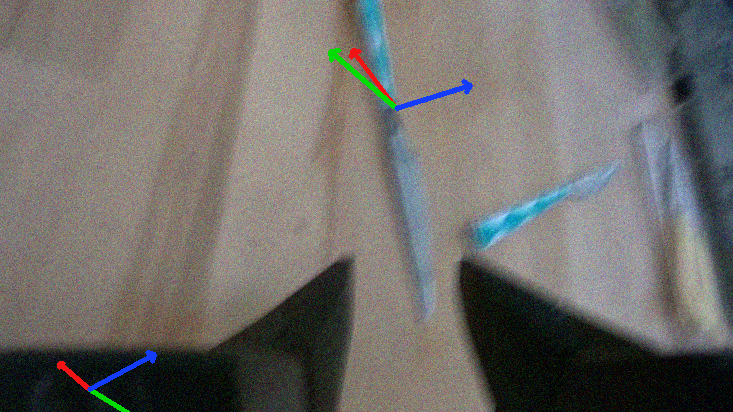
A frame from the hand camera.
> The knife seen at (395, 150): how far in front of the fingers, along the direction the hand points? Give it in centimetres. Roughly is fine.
~9 cm.
